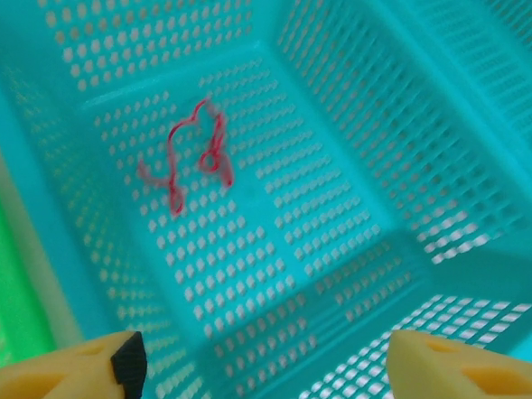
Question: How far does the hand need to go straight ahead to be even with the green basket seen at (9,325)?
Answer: 11cm forward.

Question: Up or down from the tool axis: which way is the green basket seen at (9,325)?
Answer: You'd move down.

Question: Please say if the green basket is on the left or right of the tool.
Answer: Left, that's it.

